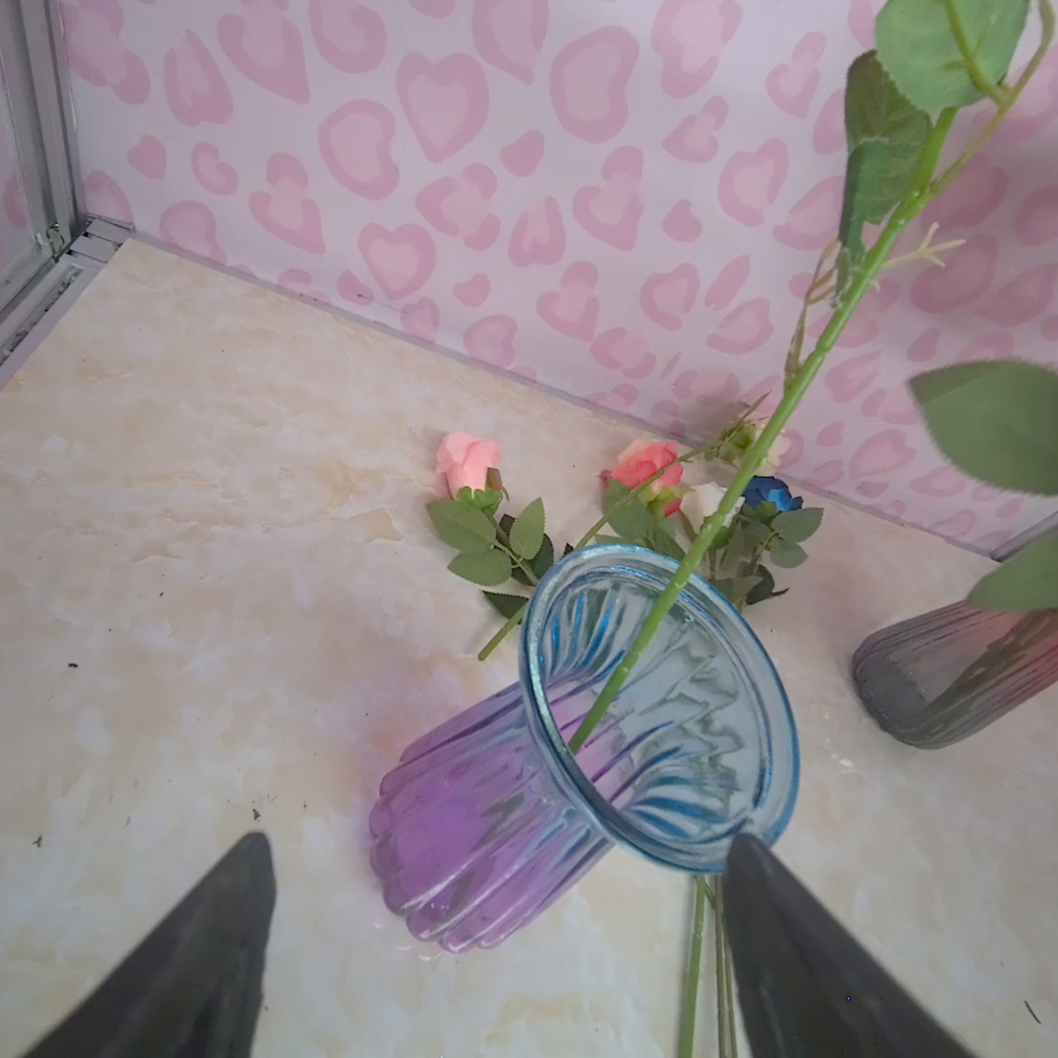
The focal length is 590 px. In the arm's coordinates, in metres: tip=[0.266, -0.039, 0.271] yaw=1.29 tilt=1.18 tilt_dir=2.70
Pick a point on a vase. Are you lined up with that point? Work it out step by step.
Vase: at (501, 813)
Spot straight below the gripper: (284, 992)
Gap right in the image ≈ 0.055 m
Gap up in the image ≈ 0.045 m
Image right, in the arm's axes = (cos(yaw), sin(yaw)) = (cos(1.29), sin(1.29)) = (0.277, 0.961)
Image up, in the arm's axes = (-sin(yaw), cos(yaw)) = (-0.961, 0.277)
Move = gap right × image right + gap up × image up = 0.055 × (0.277, 0.961) + 0.045 × (-0.961, 0.277) = (-0.028, 0.065) m
Goal = tip + move = (0.266, -0.039) + (-0.028, 0.065) = (0.238, 0.026) m
Distance to move = √((-0.028)² + 0.065²) = 0.071 m
Lined up (within 0.02 m)? 0.071 ≥ 0.02, so no
